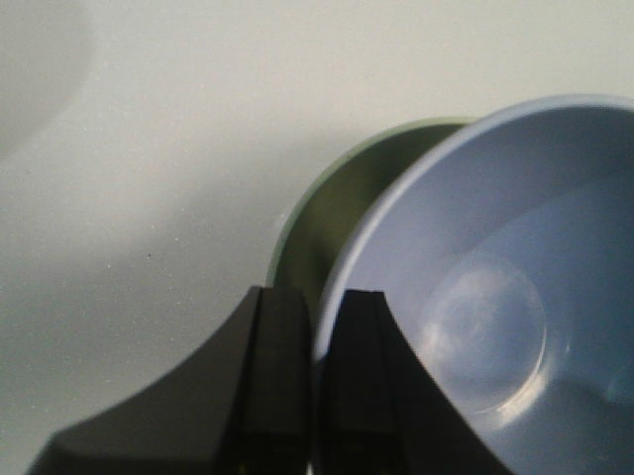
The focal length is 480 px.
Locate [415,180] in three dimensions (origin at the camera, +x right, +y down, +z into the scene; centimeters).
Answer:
(2.5, -0.9, 12.2)

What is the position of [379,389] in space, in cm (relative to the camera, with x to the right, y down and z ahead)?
(1.1, 3.0, 8.3)

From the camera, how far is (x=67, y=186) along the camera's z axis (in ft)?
0.663

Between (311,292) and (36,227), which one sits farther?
(36,227)

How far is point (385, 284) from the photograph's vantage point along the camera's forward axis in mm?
154

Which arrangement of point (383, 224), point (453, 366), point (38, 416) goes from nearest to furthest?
point (383, 224) < point (453, 366) < point (38, 416)

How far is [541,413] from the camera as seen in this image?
168 millimetres

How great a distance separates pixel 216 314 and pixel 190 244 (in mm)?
31

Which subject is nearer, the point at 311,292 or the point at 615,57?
the point at 311,292

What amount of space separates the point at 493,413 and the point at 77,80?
207mm

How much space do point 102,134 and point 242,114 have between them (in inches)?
2.30

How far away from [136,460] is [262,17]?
19.7 cm

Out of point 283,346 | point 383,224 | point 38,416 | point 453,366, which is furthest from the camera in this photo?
point 38,416

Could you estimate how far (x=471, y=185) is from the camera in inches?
5.65

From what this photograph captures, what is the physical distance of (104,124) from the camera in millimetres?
205

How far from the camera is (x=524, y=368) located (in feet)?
0.565

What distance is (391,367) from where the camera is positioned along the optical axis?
0.294 feet

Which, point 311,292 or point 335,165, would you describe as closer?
point 311,292

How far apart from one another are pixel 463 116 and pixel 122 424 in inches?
7.80

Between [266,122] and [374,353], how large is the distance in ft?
0.464

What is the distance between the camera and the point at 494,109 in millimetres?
227

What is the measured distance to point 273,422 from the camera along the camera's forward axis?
7.5 centimetres

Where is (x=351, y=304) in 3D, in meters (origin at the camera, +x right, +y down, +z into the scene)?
(0.008, 0.020, 0.112)
